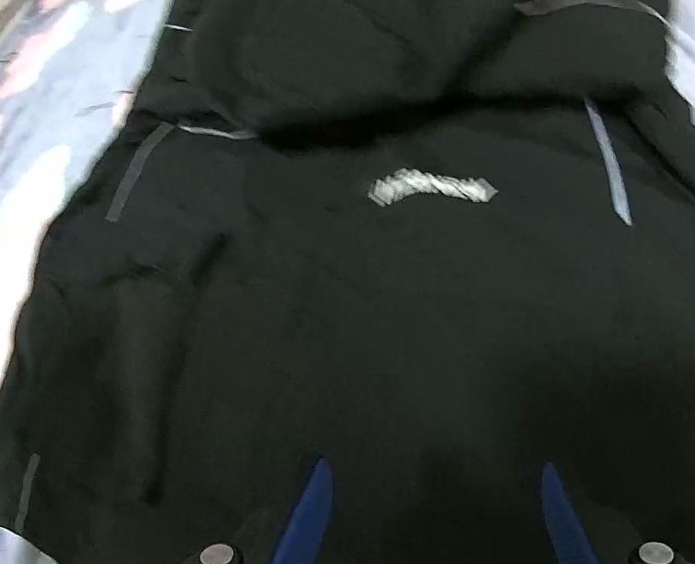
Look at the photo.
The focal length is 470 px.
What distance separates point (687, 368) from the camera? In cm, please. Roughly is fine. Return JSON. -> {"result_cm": 17}
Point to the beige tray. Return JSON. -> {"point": null}
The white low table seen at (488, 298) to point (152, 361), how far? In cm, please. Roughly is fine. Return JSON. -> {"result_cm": null}
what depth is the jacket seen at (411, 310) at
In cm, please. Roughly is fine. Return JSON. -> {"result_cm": 23}
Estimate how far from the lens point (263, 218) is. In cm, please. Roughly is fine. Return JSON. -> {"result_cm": 28}
